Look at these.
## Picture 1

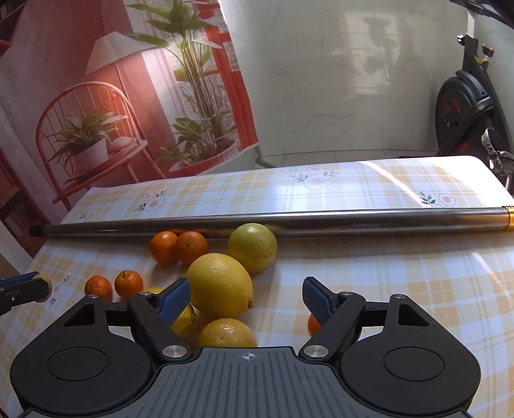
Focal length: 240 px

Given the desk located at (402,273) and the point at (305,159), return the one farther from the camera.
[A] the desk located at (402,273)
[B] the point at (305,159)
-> [B] the point at (305,159)
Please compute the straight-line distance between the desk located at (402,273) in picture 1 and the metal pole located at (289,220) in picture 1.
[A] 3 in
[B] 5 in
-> [B] 5 in
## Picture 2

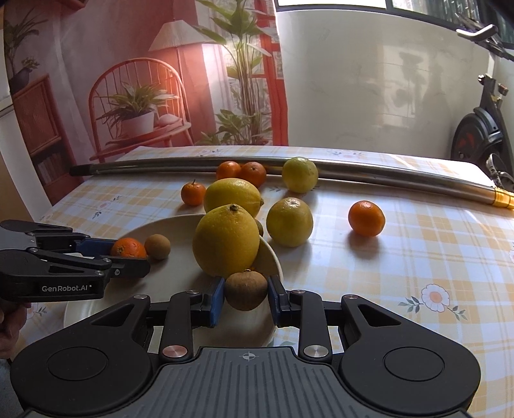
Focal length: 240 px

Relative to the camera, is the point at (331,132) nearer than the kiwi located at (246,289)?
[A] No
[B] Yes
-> [A] No
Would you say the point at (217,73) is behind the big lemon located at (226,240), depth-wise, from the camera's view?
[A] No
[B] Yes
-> [B] Yes
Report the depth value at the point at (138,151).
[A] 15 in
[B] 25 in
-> [B] 25 in
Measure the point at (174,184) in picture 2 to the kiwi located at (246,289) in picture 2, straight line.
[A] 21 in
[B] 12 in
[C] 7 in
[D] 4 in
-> [B] 12 in
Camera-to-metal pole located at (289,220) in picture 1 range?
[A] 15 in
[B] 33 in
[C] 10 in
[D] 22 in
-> [C] 10 in
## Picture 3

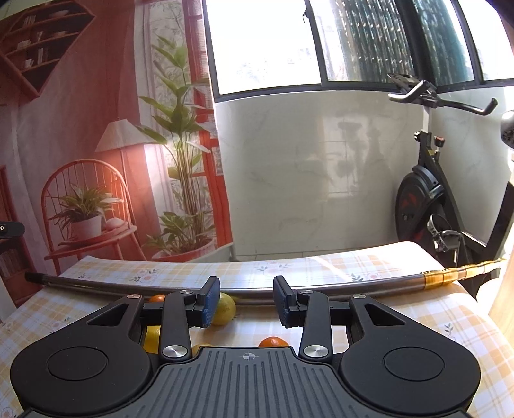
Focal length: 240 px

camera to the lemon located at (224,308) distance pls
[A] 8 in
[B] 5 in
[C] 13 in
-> [C] 13 in
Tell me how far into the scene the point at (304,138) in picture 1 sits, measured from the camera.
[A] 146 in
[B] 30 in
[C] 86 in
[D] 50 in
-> [D] 50 in
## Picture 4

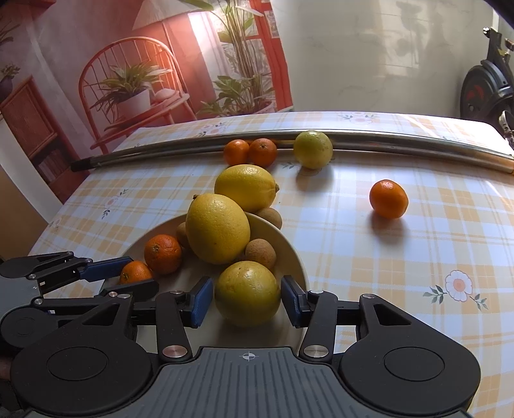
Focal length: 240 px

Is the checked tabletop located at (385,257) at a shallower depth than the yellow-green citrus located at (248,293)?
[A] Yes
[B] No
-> [B] No
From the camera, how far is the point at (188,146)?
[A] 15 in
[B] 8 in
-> [A] 15 in
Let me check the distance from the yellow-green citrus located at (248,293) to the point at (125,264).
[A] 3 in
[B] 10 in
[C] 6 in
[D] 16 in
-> [C] 6 in
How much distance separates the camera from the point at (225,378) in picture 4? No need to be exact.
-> 2 in
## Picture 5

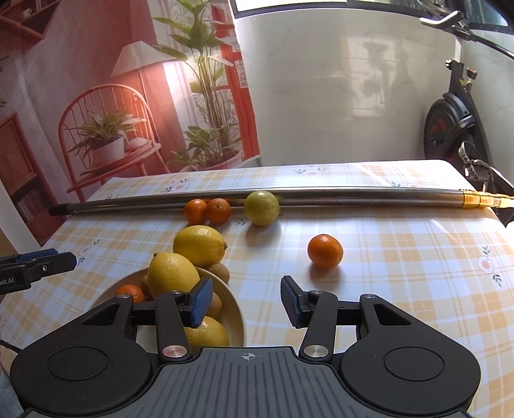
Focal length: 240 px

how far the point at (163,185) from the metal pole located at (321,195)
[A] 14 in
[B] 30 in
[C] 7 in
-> [A] 14 in
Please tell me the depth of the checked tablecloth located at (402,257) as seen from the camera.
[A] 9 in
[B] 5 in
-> [A] 9 in
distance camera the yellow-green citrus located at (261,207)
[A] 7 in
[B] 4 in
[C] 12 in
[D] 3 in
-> [C] 12 in
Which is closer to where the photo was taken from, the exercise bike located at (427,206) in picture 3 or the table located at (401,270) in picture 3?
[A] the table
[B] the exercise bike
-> [A] the table
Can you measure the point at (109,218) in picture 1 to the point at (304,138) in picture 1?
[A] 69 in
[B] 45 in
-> [B] 45 in
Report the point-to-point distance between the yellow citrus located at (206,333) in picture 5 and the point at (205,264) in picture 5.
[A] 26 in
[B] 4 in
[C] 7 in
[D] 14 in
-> [B] 4 in
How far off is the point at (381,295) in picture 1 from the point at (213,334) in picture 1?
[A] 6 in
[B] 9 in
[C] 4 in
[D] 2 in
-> [A] 6 in
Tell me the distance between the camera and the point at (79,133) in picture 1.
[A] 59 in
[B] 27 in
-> [B] 27 in
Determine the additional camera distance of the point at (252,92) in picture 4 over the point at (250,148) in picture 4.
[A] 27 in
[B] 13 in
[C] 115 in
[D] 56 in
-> [A] 27 in
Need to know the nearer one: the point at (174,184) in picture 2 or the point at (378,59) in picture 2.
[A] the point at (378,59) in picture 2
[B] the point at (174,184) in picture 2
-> [B] the point at (174,184) in picture 2
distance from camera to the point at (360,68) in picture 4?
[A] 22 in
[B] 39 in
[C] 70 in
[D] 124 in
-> [B] 39 in
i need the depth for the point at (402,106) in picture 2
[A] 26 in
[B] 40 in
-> [B] 40 in
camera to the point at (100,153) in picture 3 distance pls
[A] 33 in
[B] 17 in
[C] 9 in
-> [A] 33 in
